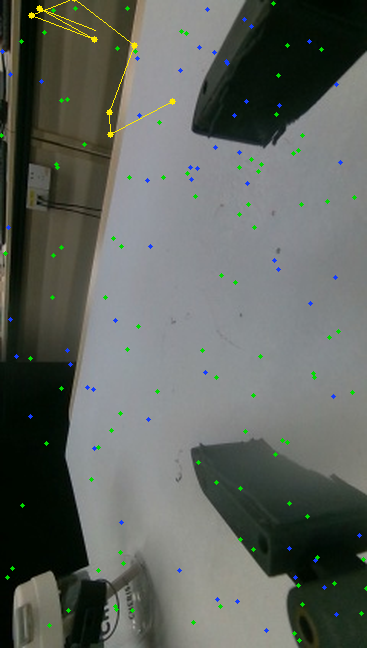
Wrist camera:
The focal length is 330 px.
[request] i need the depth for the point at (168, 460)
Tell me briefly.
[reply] Approximately 29 centimeters.
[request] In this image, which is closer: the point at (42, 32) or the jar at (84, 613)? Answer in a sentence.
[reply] The jar at (84, 613) sits closer.
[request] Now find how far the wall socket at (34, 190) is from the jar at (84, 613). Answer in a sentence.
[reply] I get 139 centimeters.
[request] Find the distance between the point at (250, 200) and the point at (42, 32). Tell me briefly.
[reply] 137 centimeters or so.
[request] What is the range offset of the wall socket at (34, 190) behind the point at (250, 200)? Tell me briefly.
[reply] 111 centimeters behind.
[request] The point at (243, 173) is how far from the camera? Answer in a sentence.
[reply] Its depth is about 21 centimeters.
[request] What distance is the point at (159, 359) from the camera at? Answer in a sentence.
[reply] The point at (159, 359) sits about 31 centimeters away.
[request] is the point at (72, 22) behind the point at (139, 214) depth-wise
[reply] Yes.
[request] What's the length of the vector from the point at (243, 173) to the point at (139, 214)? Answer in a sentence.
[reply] It's about 16 centimeters.
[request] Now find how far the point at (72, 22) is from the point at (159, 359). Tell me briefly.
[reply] Around 139 centimeters, point to point.
